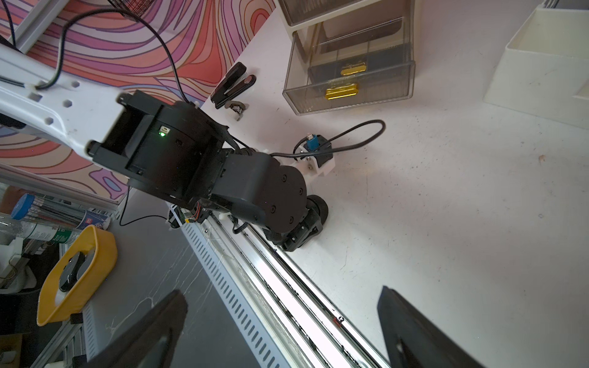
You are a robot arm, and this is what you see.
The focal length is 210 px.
how much the gripper must go left-right, up-down and front-back for touching the gold handle at 348,90? Answer in mm.
Answer:
96 mm to the right, 66 mm up, 282 mm forward
